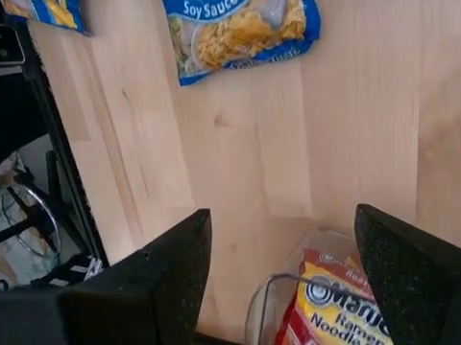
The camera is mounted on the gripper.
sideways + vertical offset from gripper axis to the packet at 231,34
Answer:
It's 27 mm left and 72 mm up in the gripper's frame.
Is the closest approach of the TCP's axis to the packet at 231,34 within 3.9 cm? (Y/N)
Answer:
N
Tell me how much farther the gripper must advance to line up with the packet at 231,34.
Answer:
177 mm in the pointing direction.
